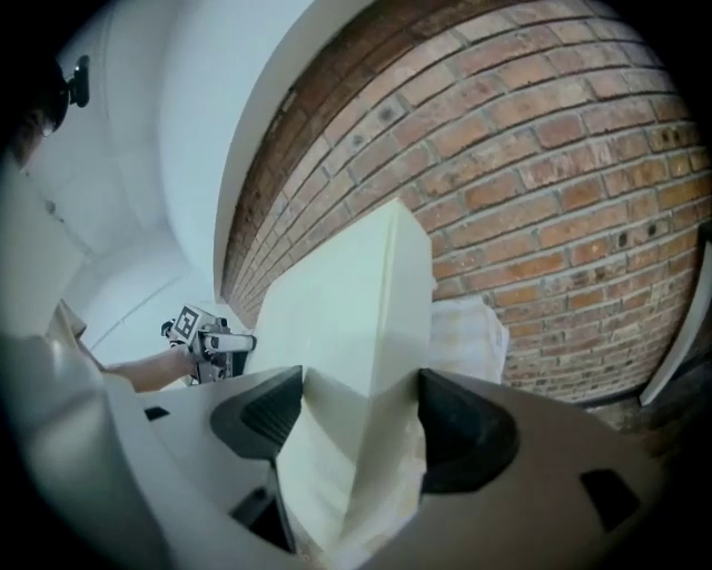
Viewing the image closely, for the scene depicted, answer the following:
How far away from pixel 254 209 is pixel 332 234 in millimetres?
438

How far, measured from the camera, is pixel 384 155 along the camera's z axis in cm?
30.5

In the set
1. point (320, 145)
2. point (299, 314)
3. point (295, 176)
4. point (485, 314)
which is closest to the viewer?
point (299, 314)

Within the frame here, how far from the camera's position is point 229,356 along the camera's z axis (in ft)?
0.887

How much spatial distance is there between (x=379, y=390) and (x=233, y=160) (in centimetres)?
65.6

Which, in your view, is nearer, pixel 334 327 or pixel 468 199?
pixel 334 327

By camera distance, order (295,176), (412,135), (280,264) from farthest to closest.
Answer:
(280,264)
(295,176)
(412,135)

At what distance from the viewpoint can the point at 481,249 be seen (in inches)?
12.19

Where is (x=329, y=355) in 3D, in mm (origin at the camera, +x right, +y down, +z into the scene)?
(-16, 39, 90)

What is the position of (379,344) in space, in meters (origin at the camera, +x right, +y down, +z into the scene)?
(0.010, 0.026, 0.072)

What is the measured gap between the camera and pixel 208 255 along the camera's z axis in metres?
0.964

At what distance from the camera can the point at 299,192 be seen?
46.6 cm

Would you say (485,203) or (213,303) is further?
(213,303)

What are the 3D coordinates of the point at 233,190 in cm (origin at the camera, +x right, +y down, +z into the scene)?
(-47.9, -36.5, 50.5)

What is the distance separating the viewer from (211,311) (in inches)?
86.80

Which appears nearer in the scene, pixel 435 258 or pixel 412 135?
pixel 412 135

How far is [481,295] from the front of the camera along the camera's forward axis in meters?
0.358

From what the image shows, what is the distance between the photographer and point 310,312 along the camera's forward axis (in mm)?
112

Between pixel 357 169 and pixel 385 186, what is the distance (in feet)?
0.265

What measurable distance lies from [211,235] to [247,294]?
71.6cm

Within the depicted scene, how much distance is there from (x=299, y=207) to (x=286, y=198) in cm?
6.8

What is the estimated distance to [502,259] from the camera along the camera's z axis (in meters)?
0.294

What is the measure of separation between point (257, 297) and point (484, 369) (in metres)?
1.394
